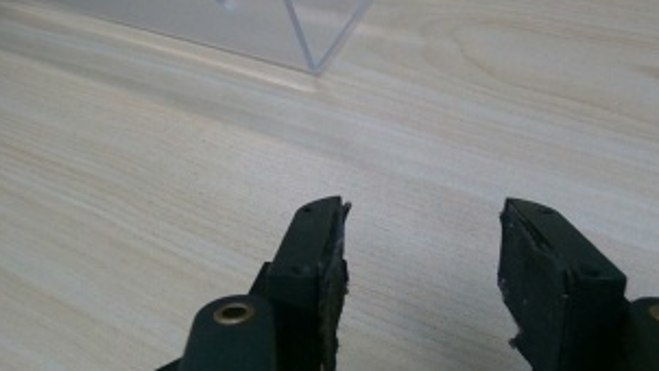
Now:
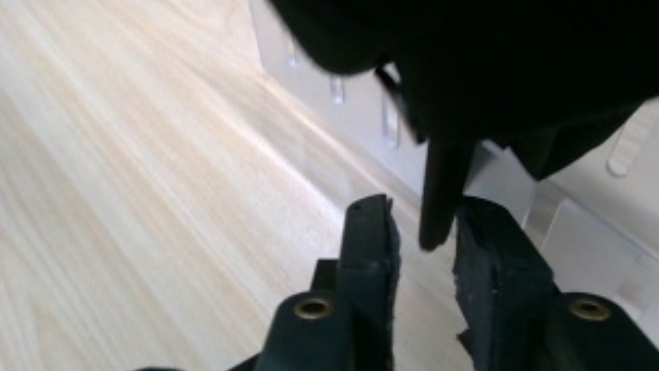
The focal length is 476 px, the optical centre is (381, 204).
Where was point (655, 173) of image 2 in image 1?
out of view
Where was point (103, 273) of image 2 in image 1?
out of view
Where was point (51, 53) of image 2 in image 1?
out of view
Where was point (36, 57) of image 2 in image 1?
out of view
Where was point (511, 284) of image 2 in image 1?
on the gripper
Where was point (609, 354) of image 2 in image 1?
on the gripper
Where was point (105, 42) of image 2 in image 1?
out of view
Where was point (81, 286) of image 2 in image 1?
out of view
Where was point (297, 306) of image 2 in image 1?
on the gripper
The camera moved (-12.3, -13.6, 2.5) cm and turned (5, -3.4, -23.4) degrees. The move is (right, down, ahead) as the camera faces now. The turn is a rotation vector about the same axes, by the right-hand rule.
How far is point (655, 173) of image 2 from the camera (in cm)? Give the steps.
Same point in image 1: out of view, so can't triangulate
Depth by eye ≈ 19.8 cm
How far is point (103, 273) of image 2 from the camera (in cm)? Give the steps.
Same point in image 1: out of view, so can't triangulate
Depth by eye ≈ 20.9 cm
